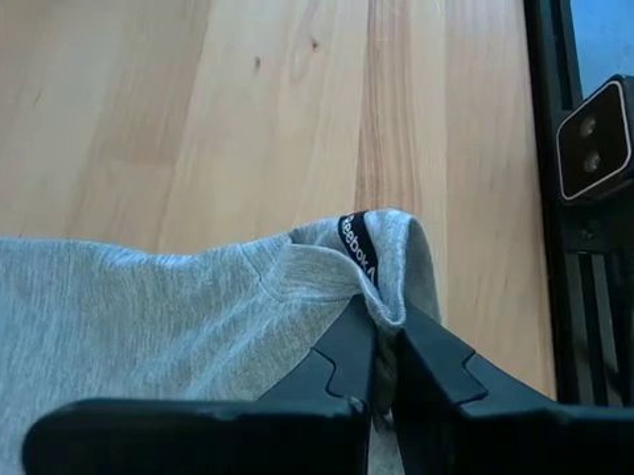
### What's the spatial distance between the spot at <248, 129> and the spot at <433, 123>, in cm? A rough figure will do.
10 cm

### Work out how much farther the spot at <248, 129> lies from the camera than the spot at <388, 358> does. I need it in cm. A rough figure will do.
14 cm

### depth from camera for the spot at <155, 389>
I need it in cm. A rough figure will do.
17 cm

